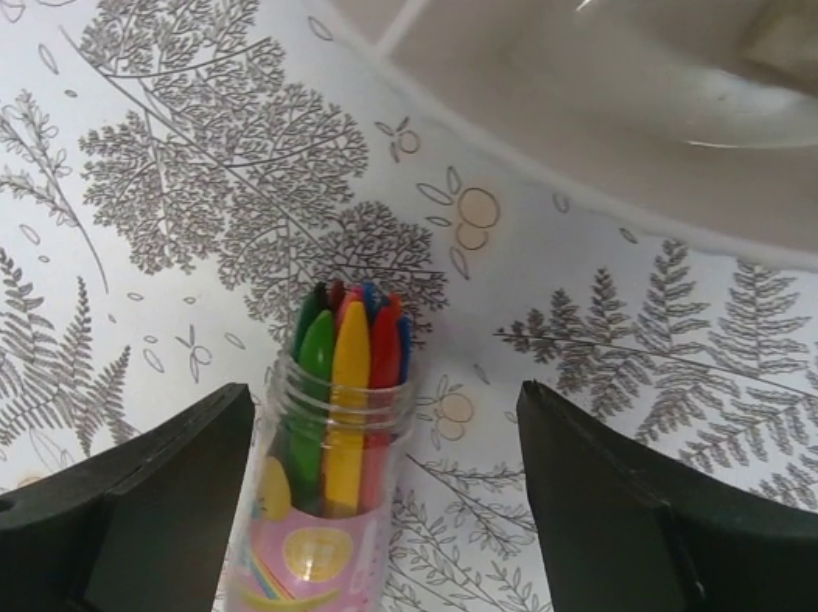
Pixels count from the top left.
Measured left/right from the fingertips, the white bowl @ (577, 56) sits 4.4 cm to the right.
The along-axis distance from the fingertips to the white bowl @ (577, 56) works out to 5.3 cm.
